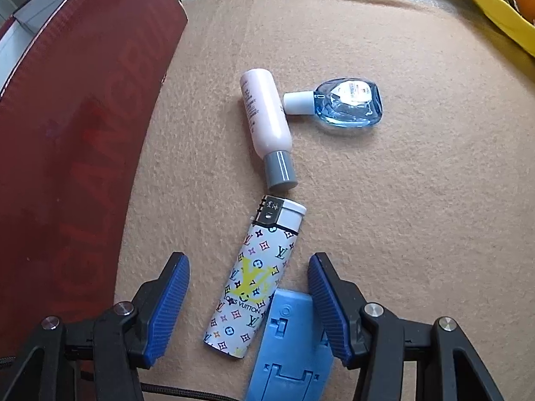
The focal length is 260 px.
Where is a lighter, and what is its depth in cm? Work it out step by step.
Position in the image: (266, 248)
Edges: (233, 266), (277, 284)
Size in the image = √((277 - 233)² + (284 - 266)²) = 48 px
True size ≈ 2.3 cm
Distance = focal length · true size / size in the image = 260 · 2.3 / 48 = 12.5 cm
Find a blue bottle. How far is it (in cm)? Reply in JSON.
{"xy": [344, 102], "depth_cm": 13.2}
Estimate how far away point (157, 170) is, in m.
0.160
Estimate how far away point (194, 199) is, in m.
0.148
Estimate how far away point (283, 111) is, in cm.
14.1
